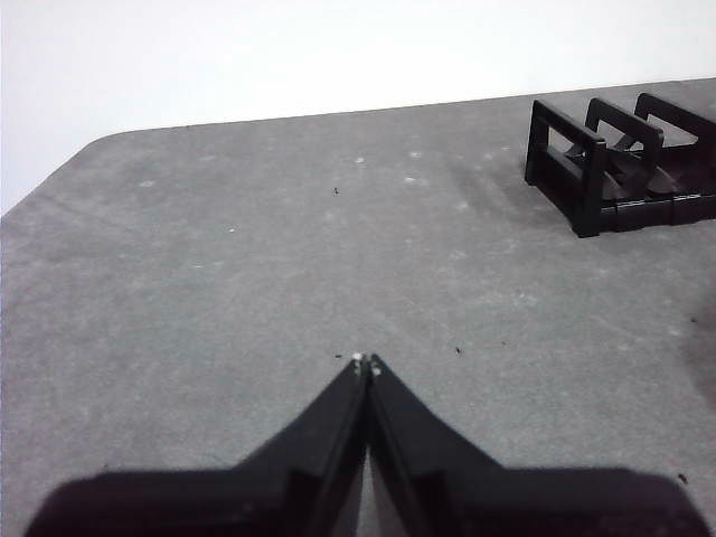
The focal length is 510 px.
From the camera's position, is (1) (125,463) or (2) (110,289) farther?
(2) (110,289)

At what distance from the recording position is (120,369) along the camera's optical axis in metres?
0.316

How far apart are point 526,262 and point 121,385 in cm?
28.8

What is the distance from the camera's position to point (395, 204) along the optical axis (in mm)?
482

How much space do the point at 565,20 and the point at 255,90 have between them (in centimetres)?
44.4

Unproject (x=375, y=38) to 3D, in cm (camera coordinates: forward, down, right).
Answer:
(70.2, -31.8, 1.2)

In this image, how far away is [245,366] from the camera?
1.017 feet

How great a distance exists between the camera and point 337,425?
92 millimetres

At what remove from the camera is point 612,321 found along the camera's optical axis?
322 millimetres

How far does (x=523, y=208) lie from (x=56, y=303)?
1.269 ft

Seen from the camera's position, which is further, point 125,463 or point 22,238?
point 22,238

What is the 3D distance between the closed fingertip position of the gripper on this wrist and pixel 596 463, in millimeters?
165

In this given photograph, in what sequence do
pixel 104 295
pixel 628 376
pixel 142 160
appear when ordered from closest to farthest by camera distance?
pixel 628 376
pixel 104 295
pixel 142 160

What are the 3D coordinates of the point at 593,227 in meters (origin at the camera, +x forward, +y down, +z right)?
(0.407, -0.033, 0.181)

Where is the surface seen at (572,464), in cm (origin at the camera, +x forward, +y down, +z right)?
(24.0, 9.2, 9.6)

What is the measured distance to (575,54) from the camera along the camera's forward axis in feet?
2.422

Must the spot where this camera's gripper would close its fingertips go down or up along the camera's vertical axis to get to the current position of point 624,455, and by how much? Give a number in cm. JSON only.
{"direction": "down", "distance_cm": 6.1}

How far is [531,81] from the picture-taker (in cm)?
75.4

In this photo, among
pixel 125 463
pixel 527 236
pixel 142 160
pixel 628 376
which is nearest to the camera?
pixel 125 463

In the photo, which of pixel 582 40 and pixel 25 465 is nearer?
pixel 25 465

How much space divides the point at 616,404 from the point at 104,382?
29.1 centimetres

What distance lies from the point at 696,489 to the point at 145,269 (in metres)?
0.388

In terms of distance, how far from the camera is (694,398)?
26.6 cm

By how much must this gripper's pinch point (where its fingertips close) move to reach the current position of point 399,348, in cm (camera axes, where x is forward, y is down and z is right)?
(18.2, 2.2, 2.1)

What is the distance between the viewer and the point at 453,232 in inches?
16.90

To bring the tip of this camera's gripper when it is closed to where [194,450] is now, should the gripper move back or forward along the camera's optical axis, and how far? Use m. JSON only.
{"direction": "forward", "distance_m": 0.129}

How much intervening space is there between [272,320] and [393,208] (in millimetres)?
181
